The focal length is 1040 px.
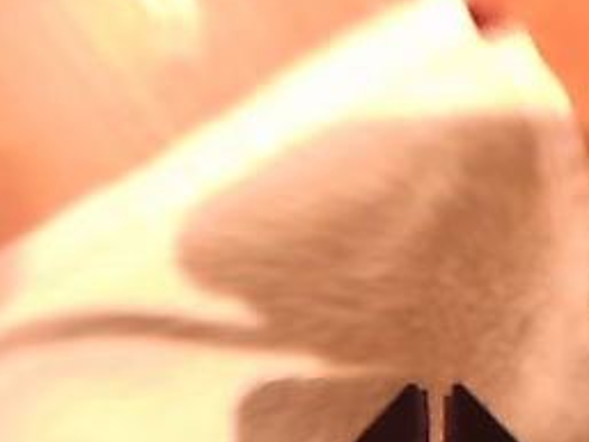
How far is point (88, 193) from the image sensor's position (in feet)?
0.654

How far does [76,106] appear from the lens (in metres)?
0.205

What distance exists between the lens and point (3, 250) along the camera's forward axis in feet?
0.656

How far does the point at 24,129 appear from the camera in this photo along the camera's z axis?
8.16 inches

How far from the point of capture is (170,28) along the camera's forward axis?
20.2 cm

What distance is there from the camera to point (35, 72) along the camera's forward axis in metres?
0.210

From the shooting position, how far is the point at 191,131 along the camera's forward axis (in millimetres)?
195

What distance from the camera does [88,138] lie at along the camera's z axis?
7.97 inches

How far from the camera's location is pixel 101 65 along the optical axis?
20.5 cm
